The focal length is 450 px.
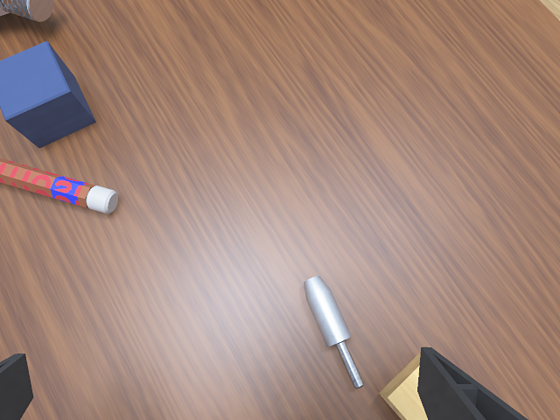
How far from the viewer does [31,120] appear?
0.184 m

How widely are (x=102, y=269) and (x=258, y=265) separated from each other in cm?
6.5

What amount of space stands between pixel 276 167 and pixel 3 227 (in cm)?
12.1

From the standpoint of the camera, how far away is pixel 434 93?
21.0cm

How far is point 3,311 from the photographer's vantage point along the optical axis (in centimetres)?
18.2

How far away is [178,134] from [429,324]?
136 millimetres

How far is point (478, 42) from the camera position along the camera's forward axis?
21.8 cm

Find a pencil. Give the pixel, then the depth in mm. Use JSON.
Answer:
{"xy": [58, 186], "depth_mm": 187}

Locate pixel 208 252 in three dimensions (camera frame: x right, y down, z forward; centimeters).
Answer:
(-3.0, 1.8, 18.8)

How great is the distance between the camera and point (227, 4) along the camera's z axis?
22.5 centimetres

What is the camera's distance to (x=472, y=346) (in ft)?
0.581

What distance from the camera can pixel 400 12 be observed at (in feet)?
0.733

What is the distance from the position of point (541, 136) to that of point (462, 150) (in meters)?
0.037

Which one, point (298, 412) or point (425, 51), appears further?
point (425, 51)

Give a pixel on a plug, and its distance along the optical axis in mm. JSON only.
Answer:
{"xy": [331, 323], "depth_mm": 169}

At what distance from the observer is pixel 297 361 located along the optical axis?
176mm

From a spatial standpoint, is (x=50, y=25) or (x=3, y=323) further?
(x=50, y=25)

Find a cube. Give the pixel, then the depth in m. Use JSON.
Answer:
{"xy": [42, 96], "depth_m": 0.179}

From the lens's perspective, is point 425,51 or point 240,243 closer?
point 240,243

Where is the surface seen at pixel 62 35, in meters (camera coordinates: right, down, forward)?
(-0.107, -0.086, 0.220)
